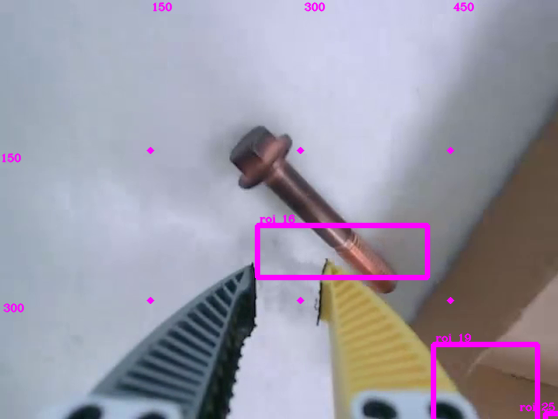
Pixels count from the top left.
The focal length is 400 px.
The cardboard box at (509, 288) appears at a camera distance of 4.3 in.
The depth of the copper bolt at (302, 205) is 4.7 in.
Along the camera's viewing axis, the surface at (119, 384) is 3.2 in out.
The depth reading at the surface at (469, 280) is 5.0 in.
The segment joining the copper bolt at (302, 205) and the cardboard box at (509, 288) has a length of 2.4 in.
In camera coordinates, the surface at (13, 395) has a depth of 7.3 in.
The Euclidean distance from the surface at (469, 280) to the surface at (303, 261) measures 2.1 in.
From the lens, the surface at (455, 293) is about 5.2 in away.
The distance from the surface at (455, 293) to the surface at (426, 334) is 0.8 in.
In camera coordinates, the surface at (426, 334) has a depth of 5.5 in.
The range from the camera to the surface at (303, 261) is 5.3 in.
